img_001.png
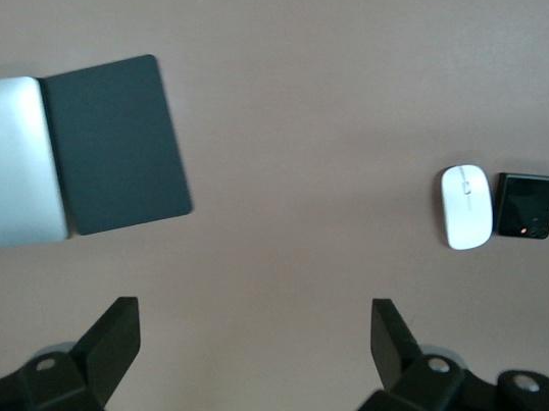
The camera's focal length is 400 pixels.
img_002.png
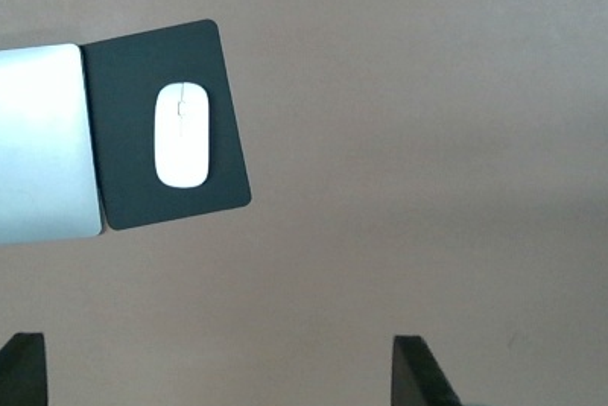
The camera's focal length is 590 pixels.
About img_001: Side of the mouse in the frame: right.
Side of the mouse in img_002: left.
